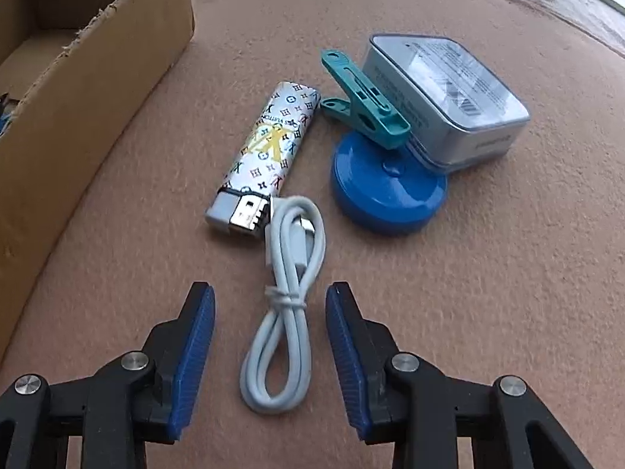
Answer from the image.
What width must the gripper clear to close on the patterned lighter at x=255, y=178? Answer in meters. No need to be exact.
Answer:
Probably around 0.02 m.
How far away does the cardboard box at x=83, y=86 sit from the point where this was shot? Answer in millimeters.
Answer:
126 mm.
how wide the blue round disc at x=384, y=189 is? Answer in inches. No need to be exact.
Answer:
About 2 in.
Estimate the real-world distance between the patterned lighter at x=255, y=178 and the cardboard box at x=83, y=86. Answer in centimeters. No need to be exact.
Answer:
About 8 cm, straight-line.
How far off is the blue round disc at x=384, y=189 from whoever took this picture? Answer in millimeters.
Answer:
Its depth is about 138 mm.
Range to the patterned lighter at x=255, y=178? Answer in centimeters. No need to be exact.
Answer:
Looks like 15 cm.
